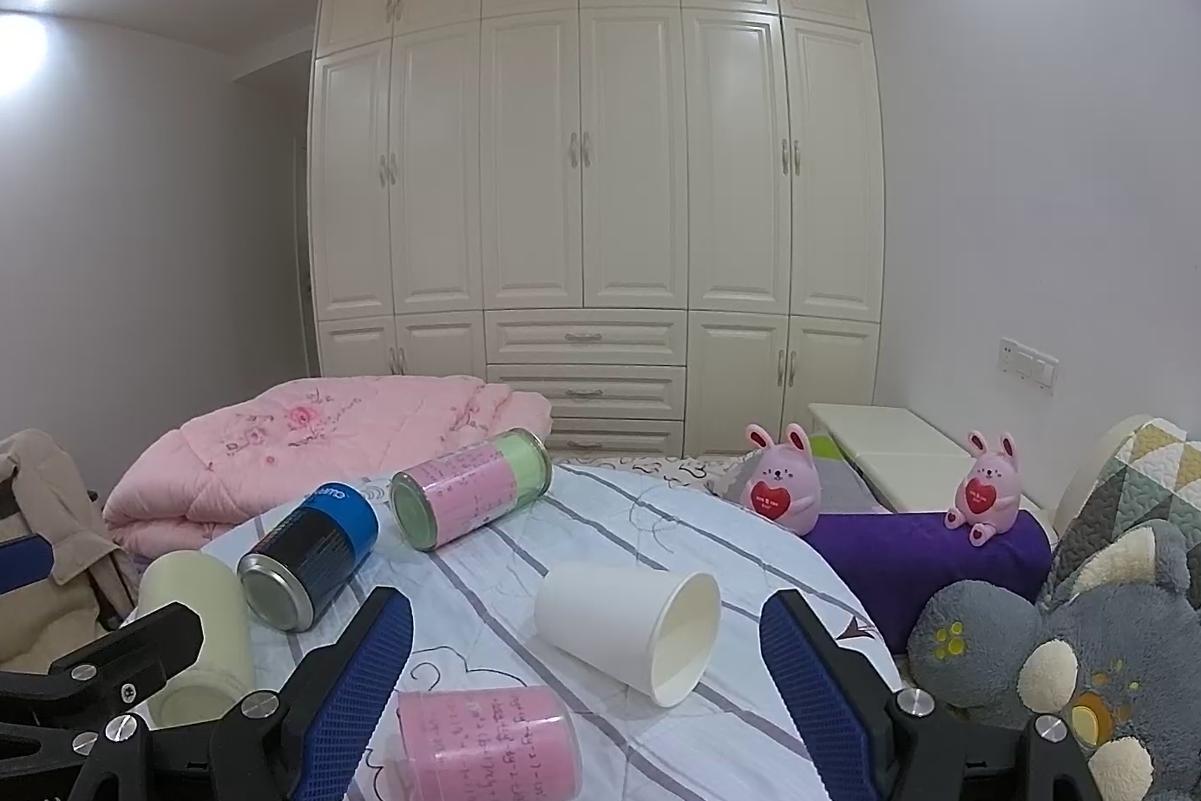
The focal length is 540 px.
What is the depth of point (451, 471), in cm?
41.5
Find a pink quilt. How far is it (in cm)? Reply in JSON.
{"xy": [234, 462], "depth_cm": 94.4}
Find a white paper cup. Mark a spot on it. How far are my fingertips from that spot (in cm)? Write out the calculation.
Where the fingertips would meet: at (587, 606), depth ≈ 12.9 cm
White paper cup: at (639, 623), depth ≈ 24.7 cm
Forward = object depth − fingertip depth = 24.7 − 12.9 = 11.8 cm
Right of the fingertips ≈ 2.6 cm
Down from the fingertips ≈ 4.2 cm
Distance = √(forward² + right² + down²) = √(11.8² + 2.6² + 4.2²) = 12.8 cm
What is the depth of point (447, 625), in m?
0.328
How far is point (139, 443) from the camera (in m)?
2.050
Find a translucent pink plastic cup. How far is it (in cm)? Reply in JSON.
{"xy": [489, 757], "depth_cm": 17.9}
